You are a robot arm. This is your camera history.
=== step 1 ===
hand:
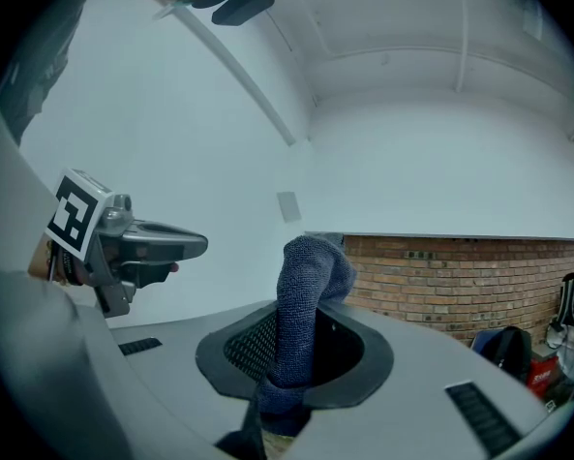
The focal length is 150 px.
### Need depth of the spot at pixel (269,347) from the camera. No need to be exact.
82 millimeters

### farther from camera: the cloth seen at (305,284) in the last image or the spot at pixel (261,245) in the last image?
the spot at pixel (261,245) in the last image

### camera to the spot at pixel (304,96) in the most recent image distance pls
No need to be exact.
1350 millimeters

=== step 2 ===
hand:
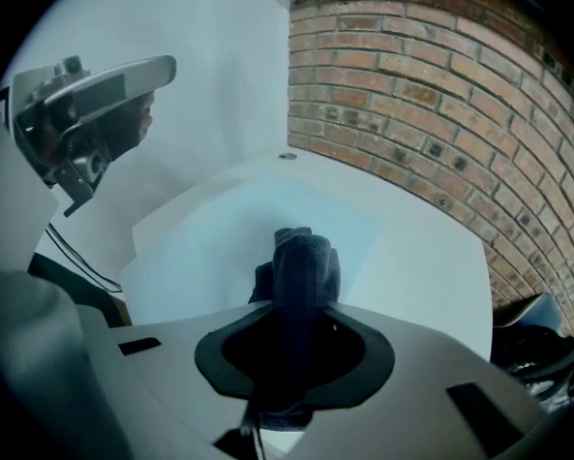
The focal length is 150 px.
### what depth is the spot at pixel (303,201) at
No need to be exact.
331 millimeters

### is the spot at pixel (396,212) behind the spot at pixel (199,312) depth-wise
yes

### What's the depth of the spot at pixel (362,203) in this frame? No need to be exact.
327 millimeters

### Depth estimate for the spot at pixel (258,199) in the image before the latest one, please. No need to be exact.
922 millimeters

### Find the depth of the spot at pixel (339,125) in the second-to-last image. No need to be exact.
1289 millimeters

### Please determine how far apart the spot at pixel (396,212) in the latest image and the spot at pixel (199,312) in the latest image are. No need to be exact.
451 millimeters

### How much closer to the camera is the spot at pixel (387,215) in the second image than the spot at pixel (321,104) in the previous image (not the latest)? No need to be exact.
1251 millimeters

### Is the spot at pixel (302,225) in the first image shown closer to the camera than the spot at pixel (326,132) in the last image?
no

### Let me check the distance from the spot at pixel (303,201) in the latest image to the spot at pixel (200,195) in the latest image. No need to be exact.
273 millimeters

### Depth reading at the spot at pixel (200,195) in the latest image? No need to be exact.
357 millimeters

